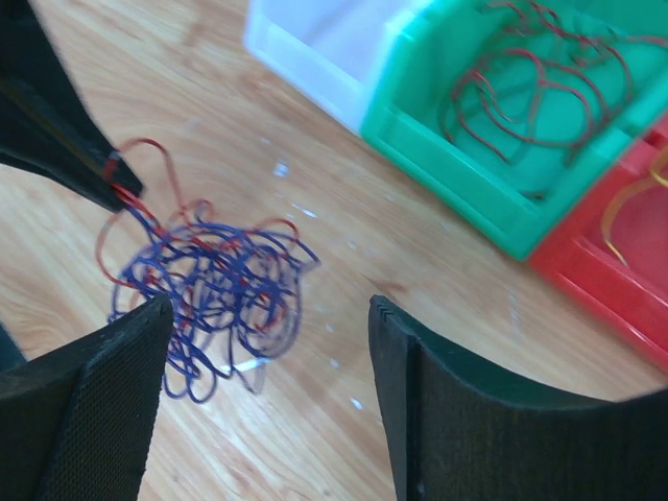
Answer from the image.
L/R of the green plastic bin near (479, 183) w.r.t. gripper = right
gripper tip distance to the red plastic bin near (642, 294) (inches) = 6.8
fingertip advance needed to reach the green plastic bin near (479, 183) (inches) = 3.9
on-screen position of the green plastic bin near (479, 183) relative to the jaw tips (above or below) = above
